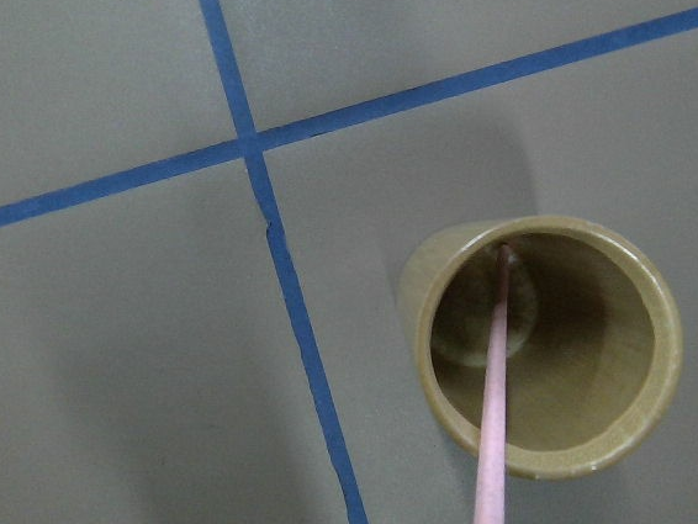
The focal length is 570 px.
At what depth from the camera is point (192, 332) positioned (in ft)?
1.002

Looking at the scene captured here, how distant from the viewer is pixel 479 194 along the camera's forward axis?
29.8cm

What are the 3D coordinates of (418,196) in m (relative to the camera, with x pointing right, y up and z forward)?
(0.037, 0.034, 0.299)

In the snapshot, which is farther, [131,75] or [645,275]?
[131,75]

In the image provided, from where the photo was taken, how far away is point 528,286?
29.1 centimetres

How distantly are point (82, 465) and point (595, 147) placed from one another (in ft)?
1.055

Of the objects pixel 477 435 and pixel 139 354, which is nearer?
pixel 477 435

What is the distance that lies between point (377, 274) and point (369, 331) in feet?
0.101

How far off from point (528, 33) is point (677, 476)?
0.821ft

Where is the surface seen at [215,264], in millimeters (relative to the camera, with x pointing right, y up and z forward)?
(-71, -1, 303)

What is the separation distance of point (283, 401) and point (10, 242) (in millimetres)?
166

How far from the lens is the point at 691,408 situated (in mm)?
301

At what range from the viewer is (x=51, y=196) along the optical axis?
0.304m

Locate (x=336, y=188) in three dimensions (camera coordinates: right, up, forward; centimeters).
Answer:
(-0.7, 3.9, 30.0)

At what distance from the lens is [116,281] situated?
1.001 feet

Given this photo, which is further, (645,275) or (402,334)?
(402,334)

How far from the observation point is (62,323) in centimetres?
30.7

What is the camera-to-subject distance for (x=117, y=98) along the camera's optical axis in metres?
0.300

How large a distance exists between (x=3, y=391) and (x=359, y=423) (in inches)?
7.53

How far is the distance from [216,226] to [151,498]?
151 mm

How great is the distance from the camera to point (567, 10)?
29.3cm
